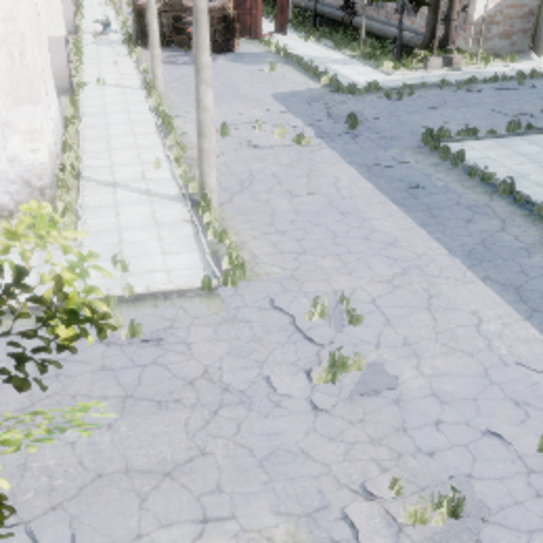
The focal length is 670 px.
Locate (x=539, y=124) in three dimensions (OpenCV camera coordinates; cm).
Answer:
(954, -497, 2698)

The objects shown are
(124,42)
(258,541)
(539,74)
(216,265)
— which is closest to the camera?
(258,541)

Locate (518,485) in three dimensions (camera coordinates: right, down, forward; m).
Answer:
(3.40, 2.99, 9.27)

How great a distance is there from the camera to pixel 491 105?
29886 millimetres

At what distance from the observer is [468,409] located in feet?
35.7

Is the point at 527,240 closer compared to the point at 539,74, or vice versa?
the point at 527,240

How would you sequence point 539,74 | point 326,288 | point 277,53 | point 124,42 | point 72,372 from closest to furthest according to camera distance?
point 72,372, point 326,288, point 539,74, point 277,53, point 124,42

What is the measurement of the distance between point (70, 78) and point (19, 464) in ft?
63.3

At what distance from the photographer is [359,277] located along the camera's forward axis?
15.4 metres

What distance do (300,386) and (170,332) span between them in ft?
10.2

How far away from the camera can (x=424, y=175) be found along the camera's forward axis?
21900 millimetres

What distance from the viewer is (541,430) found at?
10401 mm

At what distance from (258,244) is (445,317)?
5334 millimetres

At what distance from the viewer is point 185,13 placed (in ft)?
148

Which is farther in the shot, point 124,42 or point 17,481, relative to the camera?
point 124,42

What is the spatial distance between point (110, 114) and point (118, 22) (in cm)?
3388

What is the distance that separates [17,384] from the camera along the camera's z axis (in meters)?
3.85

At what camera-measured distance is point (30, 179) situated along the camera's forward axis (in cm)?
1881

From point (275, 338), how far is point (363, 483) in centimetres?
422

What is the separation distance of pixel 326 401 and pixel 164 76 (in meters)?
30.6

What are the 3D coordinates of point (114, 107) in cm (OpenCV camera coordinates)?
(-722, -709, 3160)

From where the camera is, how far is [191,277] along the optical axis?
15400mm

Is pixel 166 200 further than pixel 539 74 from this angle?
No
